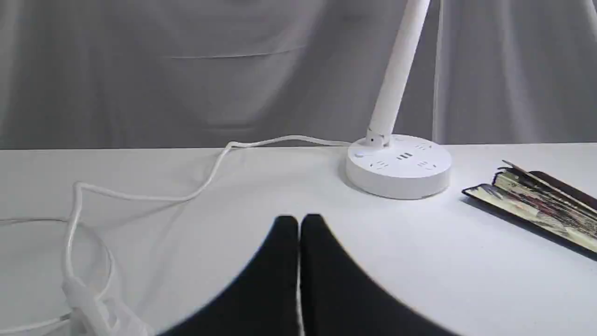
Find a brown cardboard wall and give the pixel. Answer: Not found
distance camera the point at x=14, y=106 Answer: Roughly 60.3 inches
